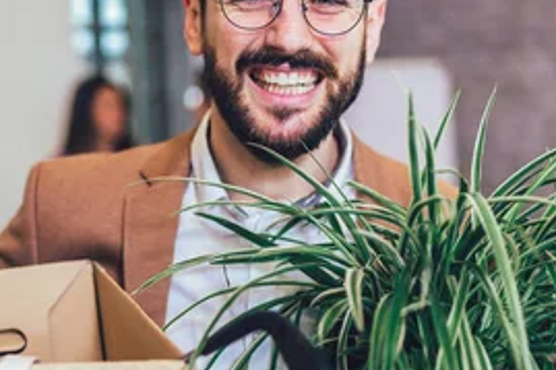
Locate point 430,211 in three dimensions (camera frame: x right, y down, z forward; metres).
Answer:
(0.13, 0.02, 0.92)

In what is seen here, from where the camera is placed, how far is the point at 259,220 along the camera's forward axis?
4.47 ft

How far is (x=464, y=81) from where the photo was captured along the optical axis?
20.8 feet

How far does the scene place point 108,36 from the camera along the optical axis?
5640 mm

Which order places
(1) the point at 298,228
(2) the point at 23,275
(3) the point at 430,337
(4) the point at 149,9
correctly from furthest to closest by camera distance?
(4) the point at 149,9, (1) the point at 298,228, (2) the point at 23,275, (3) the point at 430,337

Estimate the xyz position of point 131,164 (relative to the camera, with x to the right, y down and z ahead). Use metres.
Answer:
(-0.20, -0.03, 1.45)

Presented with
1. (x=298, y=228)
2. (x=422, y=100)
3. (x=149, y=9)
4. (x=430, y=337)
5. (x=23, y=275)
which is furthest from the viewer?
(x=149, y=9)

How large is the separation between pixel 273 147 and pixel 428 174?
1.04 feet

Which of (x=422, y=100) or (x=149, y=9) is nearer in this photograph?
(x=422, y=100)

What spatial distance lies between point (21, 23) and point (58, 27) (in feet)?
0.79

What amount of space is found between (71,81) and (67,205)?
140 inches

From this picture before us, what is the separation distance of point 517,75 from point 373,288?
5.43 m

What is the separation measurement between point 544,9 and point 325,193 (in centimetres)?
540

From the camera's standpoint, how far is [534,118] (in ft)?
20.3

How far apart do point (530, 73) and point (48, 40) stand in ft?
9.26

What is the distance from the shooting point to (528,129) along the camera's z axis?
621 cm

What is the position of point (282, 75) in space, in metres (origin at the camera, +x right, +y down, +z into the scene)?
(0.00, -0.12, 1.21)

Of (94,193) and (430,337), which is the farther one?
(94,193)

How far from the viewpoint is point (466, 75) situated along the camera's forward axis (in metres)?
6.34

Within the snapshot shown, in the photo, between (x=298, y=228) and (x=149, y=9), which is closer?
(x=298, y=228)

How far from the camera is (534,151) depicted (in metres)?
6.17

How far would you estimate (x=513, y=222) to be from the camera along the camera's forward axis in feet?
3.25

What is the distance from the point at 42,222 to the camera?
1399mm
